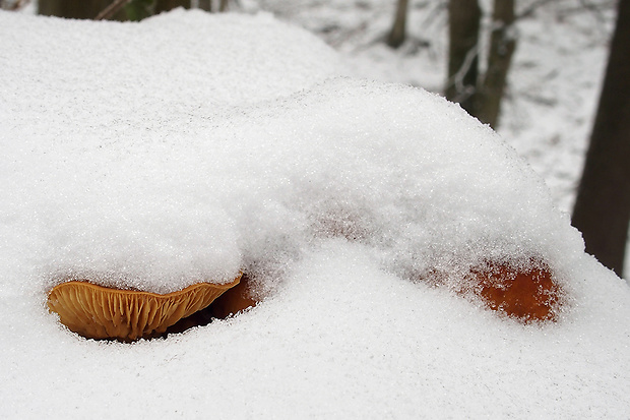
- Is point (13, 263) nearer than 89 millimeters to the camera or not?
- No
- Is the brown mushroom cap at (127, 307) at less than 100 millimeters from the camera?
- No
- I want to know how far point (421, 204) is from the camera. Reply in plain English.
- Depth: 202 millimeters.
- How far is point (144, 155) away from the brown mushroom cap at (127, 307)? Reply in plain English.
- It comes to 41 millimeters.
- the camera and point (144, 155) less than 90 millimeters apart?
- No
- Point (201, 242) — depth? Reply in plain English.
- That's 188 millimeters.
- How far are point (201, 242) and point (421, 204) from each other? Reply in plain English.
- approx 61 millimeters
